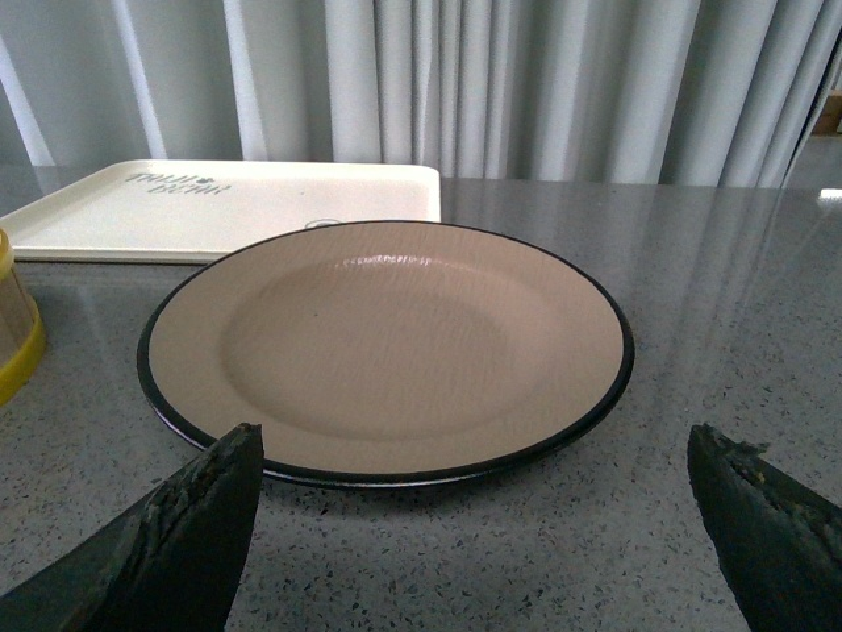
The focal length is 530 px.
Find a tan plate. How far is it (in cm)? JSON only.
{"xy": [396, 352], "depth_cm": 27.1}
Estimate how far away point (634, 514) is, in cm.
20.7
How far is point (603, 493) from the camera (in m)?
0.216
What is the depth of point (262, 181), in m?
0.598
